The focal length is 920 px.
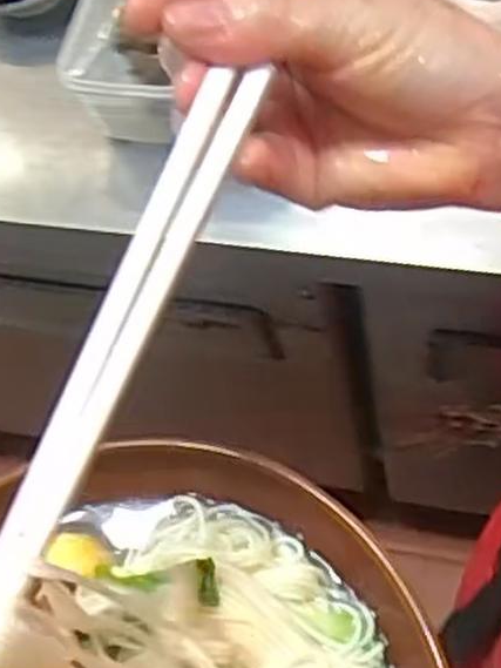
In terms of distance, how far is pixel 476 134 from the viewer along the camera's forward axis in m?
0.27

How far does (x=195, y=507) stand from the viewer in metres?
0.28

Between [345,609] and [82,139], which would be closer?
[345,609]

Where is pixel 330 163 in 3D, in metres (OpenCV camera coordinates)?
(0.025, -0.053, 0.283)

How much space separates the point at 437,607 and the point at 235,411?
0.49 meters

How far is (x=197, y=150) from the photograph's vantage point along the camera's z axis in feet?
0.78

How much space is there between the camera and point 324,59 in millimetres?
255

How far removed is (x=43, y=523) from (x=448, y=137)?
0.537 feet

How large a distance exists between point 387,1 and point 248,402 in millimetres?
702

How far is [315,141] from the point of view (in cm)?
28.5

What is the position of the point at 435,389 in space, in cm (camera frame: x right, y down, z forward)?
(16.9, 5.0, 83.8)

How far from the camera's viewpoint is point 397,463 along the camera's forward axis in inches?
41.05

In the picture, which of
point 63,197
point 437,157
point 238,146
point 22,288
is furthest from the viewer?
point 22,288

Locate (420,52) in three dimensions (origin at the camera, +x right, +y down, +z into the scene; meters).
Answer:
(0.048, -0.080, 0.257)

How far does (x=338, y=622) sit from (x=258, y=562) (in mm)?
28

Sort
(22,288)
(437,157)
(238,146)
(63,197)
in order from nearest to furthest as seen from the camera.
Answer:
(238,146), (437,157), (63,197), (22,288)

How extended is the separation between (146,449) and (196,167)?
0.297 ft

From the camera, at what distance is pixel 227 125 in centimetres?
24.1

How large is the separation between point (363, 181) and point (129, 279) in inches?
3.87

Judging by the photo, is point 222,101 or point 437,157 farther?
point 437,157

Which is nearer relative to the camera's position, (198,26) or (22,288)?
(198,26)

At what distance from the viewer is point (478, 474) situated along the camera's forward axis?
0.99m

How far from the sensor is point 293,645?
0.25 meters
